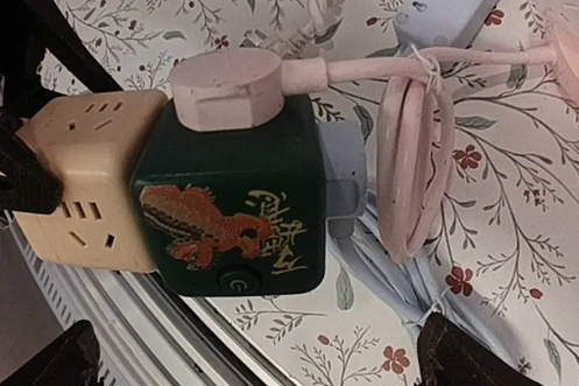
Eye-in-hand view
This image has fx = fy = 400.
Q: Keeping the light blue power strip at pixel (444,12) where it is, which way must the dark green socket cube at pixel (232,202) be moved to reach it, right or left?
A: Right
Q: Measured from the camera, is the light blue power strip farther or closer than the dark green socket cube at pixel (232,202)?
A: Farther
Q: To get the beige cube adapter over to the light blue power strip, would it have to move closer to the camera or farther from the camera?
A: Farther
Q: Does the beige cube adapter have to move left or right to be centred horizontally in the picture?
A: Right
